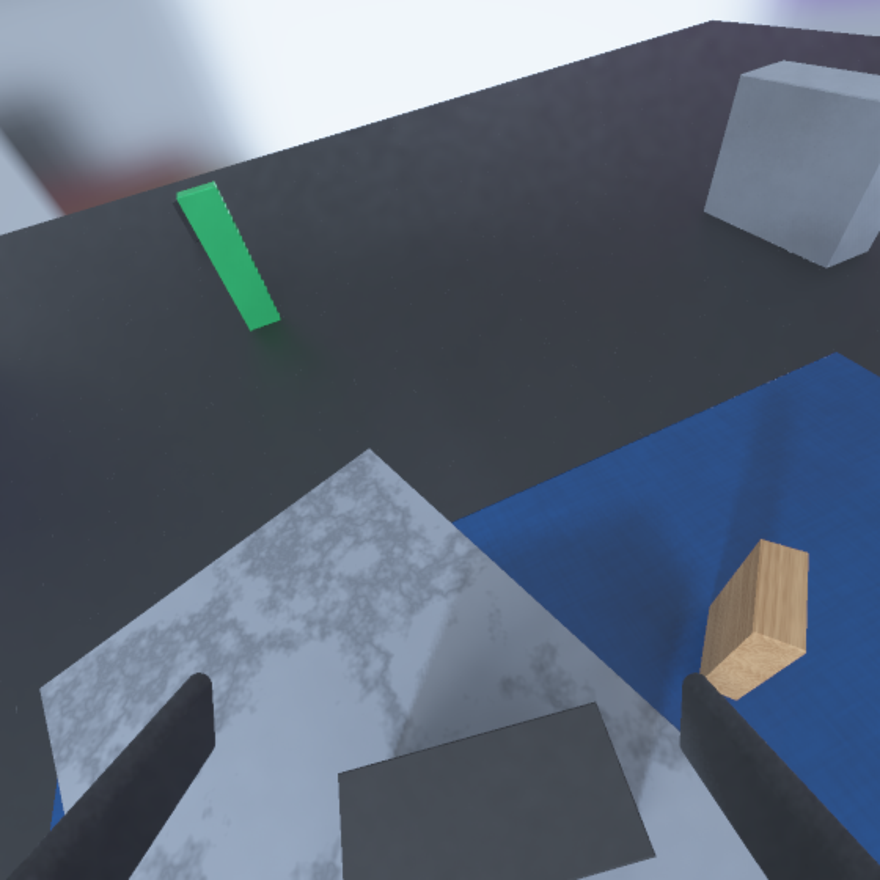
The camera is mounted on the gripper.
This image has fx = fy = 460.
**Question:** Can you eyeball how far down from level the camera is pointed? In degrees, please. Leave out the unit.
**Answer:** 48

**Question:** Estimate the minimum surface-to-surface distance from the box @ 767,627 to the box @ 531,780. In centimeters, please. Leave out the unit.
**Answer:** 7.8

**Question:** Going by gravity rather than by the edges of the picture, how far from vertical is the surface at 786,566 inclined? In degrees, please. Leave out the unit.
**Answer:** 90

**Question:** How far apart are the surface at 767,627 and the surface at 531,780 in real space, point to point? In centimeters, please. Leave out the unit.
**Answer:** 12.9

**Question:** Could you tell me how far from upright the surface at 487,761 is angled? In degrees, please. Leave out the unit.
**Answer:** 90

